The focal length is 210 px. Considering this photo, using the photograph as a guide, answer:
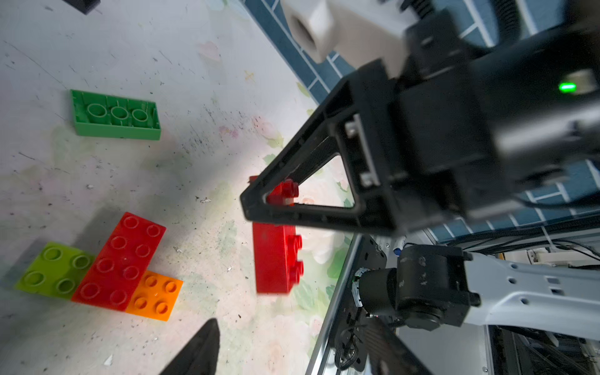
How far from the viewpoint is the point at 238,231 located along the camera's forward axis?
0.255 meters

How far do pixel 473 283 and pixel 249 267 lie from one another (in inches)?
9.66

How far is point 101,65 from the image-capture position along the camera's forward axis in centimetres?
21.7

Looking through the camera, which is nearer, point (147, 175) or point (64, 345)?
point (64, 345)

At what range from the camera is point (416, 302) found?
23.9 centimetres

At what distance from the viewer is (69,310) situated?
157 mm

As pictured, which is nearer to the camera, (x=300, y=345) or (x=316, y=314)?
(x=300, y=345)

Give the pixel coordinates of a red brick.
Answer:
[276, 259]

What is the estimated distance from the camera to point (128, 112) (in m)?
0.203

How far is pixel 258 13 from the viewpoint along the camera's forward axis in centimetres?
43.0

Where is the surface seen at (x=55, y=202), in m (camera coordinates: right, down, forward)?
(-0.192, 0.000, 0.169)

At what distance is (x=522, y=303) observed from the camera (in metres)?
0.211

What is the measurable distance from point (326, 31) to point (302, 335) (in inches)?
11.43

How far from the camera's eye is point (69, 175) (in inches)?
7.05

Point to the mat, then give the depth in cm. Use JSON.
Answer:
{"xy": [201, 97], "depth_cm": 27.7}

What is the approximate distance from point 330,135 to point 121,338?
0.217 metres

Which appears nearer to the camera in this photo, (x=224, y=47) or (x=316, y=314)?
(x=316, y=314)

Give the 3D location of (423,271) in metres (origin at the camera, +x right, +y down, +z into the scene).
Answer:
(0.149, 0.076, 0.240)

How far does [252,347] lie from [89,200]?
0.205m
